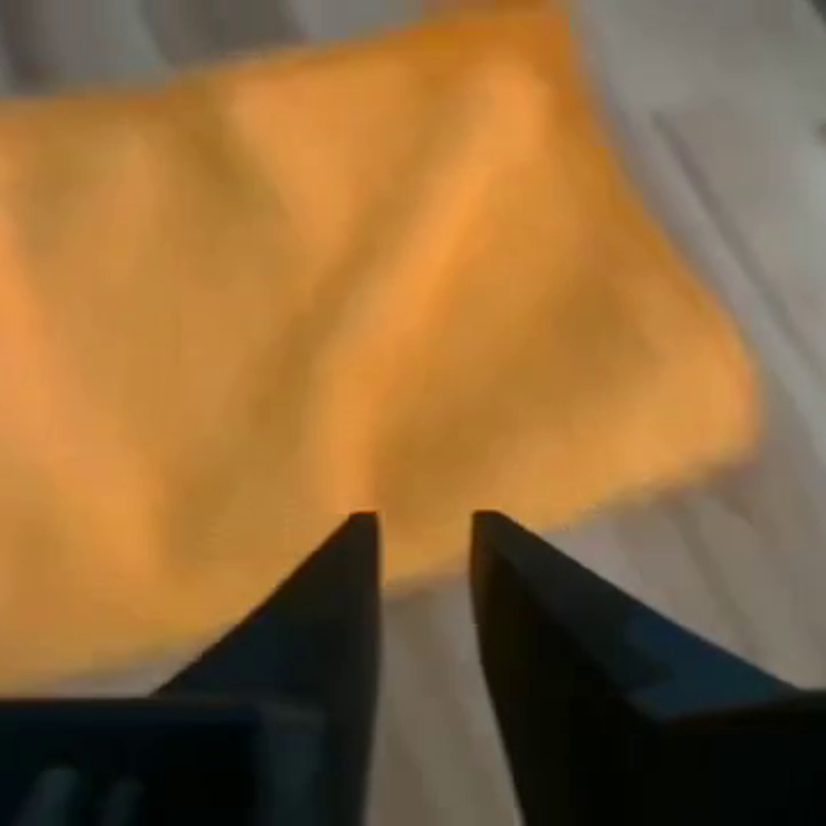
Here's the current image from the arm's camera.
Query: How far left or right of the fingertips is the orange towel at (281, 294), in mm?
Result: Left by 32 mm.
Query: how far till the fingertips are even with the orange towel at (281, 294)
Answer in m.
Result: 0.103 m.
